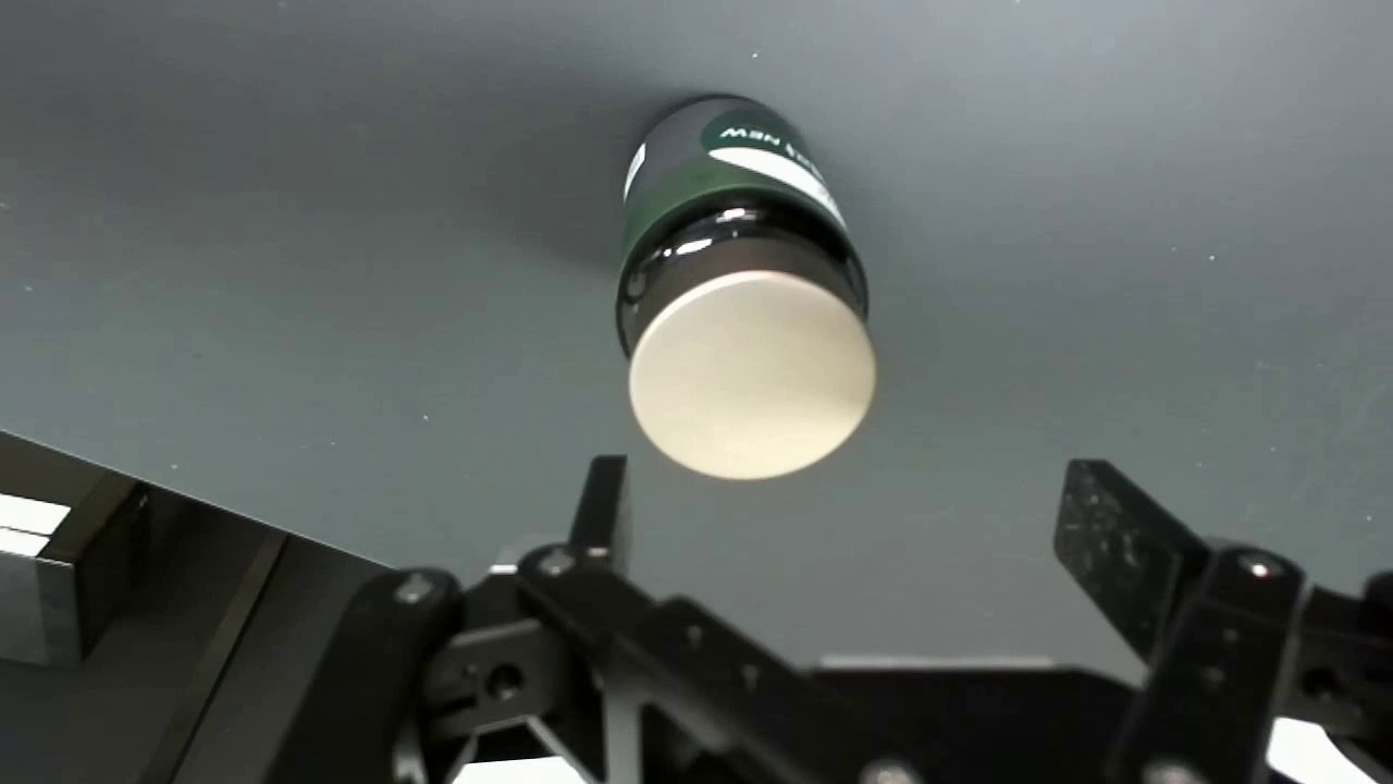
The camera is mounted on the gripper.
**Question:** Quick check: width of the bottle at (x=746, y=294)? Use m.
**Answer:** 0.061

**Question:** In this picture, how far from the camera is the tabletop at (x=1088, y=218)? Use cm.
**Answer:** 28.6

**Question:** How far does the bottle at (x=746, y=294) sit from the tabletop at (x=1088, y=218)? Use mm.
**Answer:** 183

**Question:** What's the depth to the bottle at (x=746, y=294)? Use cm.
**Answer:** 16.5

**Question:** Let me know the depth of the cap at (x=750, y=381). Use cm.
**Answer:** 17.5

